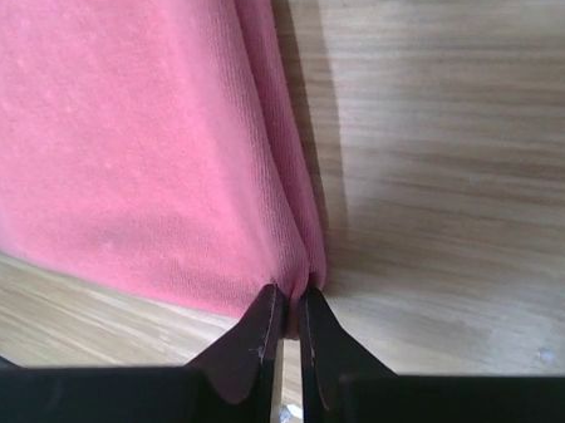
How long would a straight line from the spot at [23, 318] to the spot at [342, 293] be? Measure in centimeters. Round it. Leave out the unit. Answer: 26
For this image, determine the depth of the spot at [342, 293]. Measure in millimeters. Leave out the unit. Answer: 145
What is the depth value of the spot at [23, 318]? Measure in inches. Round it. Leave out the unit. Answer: 13
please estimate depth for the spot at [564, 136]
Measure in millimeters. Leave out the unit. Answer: 92
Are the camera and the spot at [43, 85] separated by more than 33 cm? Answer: nope
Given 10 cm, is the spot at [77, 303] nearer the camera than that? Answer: nope
